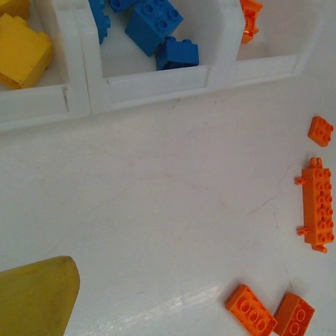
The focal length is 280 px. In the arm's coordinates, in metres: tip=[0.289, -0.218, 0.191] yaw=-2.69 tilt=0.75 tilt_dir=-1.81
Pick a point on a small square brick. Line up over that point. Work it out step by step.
Small square brick: pixel (321, 130)
Going straight down, the gripper lands at: (115, 226)
Error right in the image ≈ 0.259 m
Error up in the image ≈ 0.110 m
Image right, in the arm's axes = (cos(yaw), sin(yaw)) = (cos(-2.69), sin(-2.69)) = (-0.900, -0.436)
Image up, in the arm's axes = (-sin(yaw), cos(yaw)) = (0.436, -0.900)
Move = error right * image right + error up * image up = 0.259 * (-0.900, -0.436) + 0.110 * (0.436, -0.900) = (-0.185, -0.212) m
Target = tip + move = (0.289, -0.218) + (-0.185, -0.212) = (0.104, -0.430) m
Distance to move = sqrt((-0.185)^2 + (-0.212)^2) = 0.281 m
Lined up already (within 0.02 m)? 0.281 >= 0.02, so no
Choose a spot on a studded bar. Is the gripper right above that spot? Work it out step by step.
Studded bar: pixel (317, 204)
Going straight down, the gripper lands at: (115, 226)
Error right in the image ≈ 0.240 m
Error up in the image ≈ 0.012 m
Image right, in the arm's axes = (cos(yaw), sin(yaw)) = (cos(-2.69), sin(-2.69)) = (-0.900, -0.436)
Image up, in the arm's axes = (-sin(yaw), cos(yaw)) = (0.436, -0.900)
Move = error right * image right + error up * image up = 0.240 * (-0.900, -0.436) + 0.012 * (0.436, -0.900) = (-0.211, -0.115) m
Target = tip + move = (0.289, -0.218) + (-0.211, -0.115) = (0.078, -0.333) m
Distance to move = sqrt((-0.211)^2 + (-0.115)^2) = 0.240 m
Lined up (within 0.02 m)? 0.240 >= 0.02, so no
